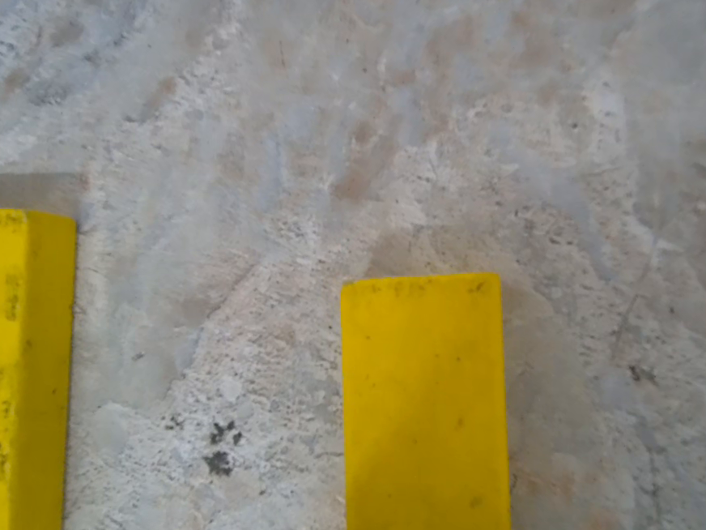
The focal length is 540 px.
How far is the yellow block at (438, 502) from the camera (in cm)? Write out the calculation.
Real size ≈ 2.9 cm
Endpoints: (347, 505), (509, 501)
Size in the image = √((509 − 347)² + (505 − 501)²) = 162 px
Depth = focal length × real size / size in the image = 540 × 2.9 / 162 = 9.7 cm
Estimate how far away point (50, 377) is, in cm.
12.2
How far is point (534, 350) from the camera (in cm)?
11.3
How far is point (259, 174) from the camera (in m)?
0.12
